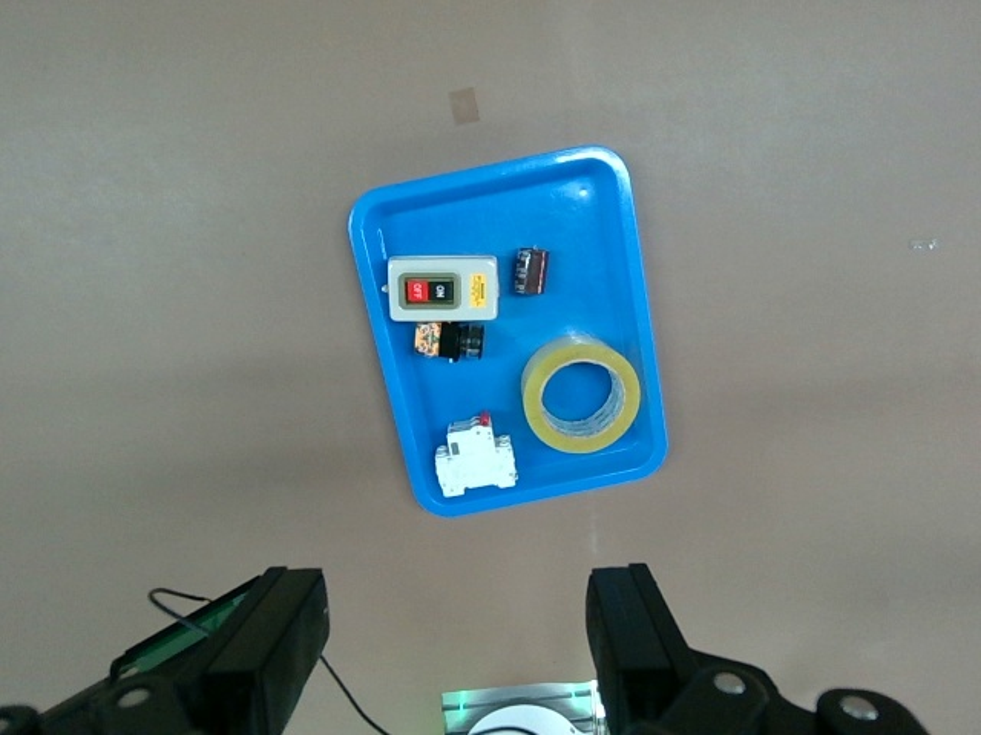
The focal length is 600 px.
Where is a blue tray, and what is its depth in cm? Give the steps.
Location: (368, 230)
Endpoints: (481, 168), (548, 498)
Apparent span = sqrt((548 - 481)**2 + (498 - 168)**2) = 337 px
Physical span ~ 33.2 cm
Depth = focal length * physical span / apparent span = 600 * 33.2 / 337 = 59.1 cm
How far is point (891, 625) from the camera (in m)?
0.696
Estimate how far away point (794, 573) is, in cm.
67.6
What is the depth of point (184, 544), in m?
0.643
